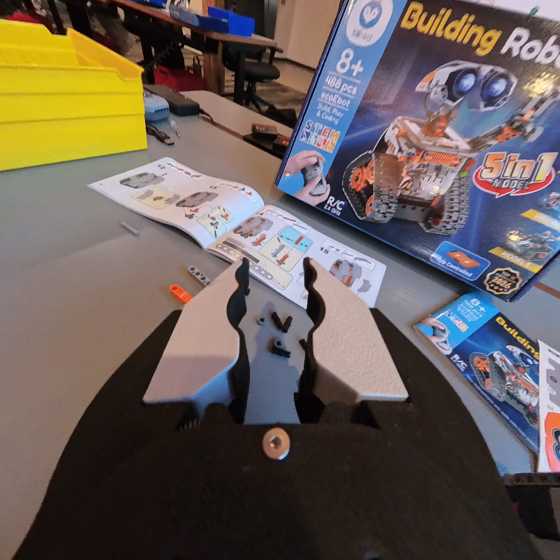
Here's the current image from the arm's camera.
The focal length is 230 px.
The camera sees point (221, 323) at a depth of 0.087 metres.
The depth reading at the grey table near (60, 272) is 0.206 metres.
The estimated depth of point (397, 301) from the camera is 0.263 metres.
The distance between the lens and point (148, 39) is 2.220 metres.
